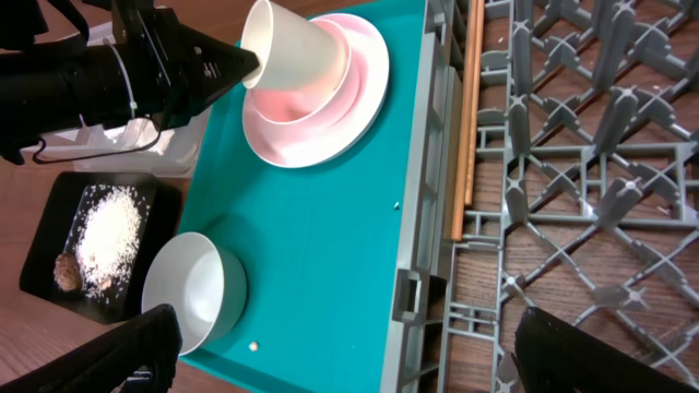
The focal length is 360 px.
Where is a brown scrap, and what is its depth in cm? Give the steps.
Position in the image: (67, 272)
Edge pixels: (67, 253), (67, 292)
Size in the image = 292 - 253 = 39 px
Physical size ≈ 6.1 cm
Depth = focal length × physical size / size in the image = 360 × 6.1 / 39 = 56.3 cm
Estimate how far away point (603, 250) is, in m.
0.24
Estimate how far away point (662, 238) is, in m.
0.23
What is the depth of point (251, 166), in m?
0.43
